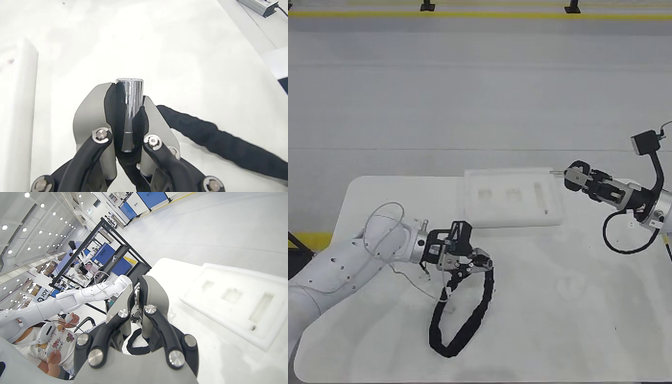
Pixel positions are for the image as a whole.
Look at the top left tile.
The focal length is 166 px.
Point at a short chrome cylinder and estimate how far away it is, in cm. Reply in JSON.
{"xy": [133, 102], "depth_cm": 11.5}
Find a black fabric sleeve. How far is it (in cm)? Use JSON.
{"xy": [263, 164], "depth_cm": 19.5}
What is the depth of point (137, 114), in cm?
11.7
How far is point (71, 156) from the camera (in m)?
0.24
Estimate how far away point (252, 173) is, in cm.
19.9
